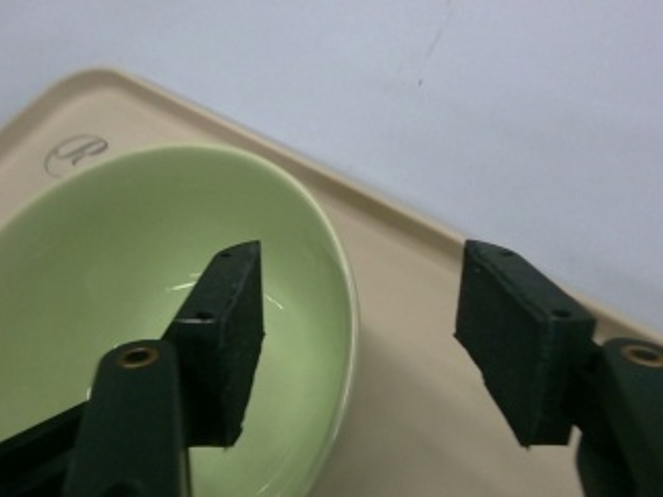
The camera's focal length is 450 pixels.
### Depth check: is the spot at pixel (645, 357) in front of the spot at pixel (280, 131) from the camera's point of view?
Yes.

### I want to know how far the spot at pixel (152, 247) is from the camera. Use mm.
158

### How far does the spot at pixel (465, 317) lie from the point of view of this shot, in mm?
101

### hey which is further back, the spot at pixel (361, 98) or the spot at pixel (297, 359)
spot at pixel (361, 98)

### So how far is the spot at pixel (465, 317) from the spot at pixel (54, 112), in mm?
268

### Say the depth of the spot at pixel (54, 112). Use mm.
261

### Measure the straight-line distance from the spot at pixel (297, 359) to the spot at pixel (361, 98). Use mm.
133

